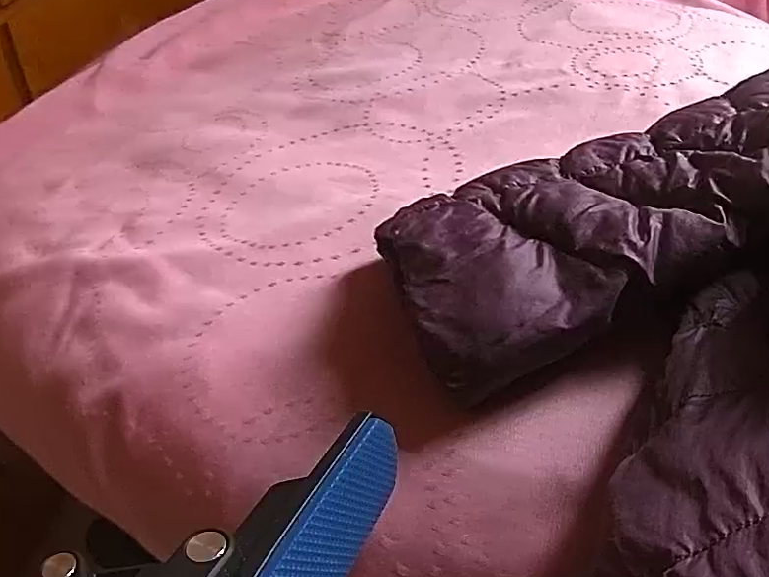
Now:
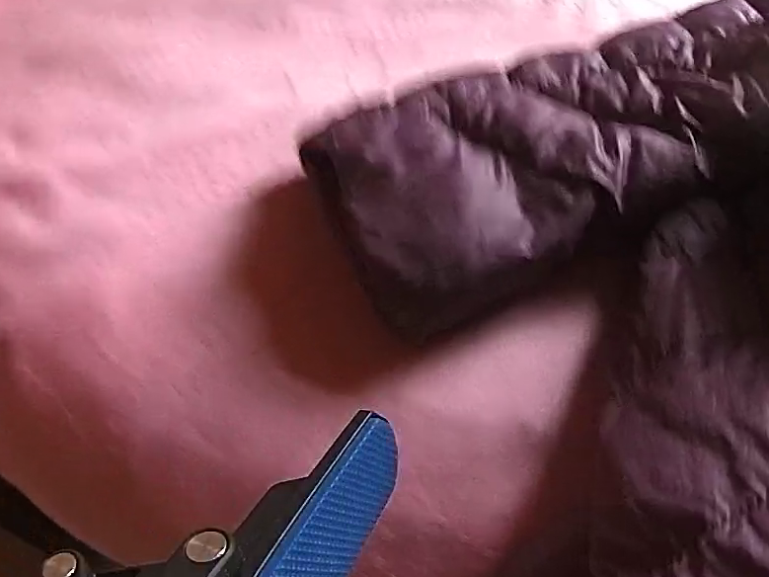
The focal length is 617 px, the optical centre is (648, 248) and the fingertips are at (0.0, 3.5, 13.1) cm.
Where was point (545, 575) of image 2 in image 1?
out of view
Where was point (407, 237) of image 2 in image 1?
[454, 314]
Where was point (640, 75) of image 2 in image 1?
[678, 155]
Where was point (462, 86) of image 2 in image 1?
[514, 177]
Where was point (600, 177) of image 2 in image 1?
[631, 255]
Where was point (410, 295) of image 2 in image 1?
[458, 366]
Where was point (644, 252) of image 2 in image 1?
[680, 323]
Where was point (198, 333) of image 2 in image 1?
[285, 398]
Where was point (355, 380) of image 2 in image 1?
[420, 442]
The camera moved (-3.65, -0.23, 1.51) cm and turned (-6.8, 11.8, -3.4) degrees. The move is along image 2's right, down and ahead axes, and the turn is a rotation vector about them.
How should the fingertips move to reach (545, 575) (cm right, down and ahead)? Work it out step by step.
Same point in image 1: out of view, so can't triangulate
Depth by eye: about 14.1 cm
Right of the camera: about -2.7 cm
Down from the camera: about 8.4 cm
Offset = (right, down, depth) - fingertips = (-2.7, 8.4, 14.1) - (0.0, 3.5, 13.1) = (-2.7, 4.9, 1.0) cm
Is that point where the fingertips would close? no
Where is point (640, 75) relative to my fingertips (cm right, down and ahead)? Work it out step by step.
Same point in image 1: (678, 155)
Lens distortion: small
With the camera's turn undone = (678, 155) rotated by (6.8, -11.8, 3.4) degrees = (557, 75)
Parallax in x = 557 - 640 = -83 px
Pixels from centre = 557 - 648 = -91 px
Depth = (focal length * move right - pixels from centre * move ahead) / parallax = (617 * (-3.65) - (-91) * 1.51) / (-83) = (-2252.05 - (-137.41)) / (-83) = -2114.64 / (-83) = 25.5 cm
Right of the camera: about -0.4 cm
Down from the camera: about -7.3 cm
Offset = (right, down, depth) - fingertips = (-0.4, -7.3, 25.5) - (0.0, 3.5, 13.1) = (-0.4, -10.8, 12.4) cm
Is that point where the fingertips would close? no
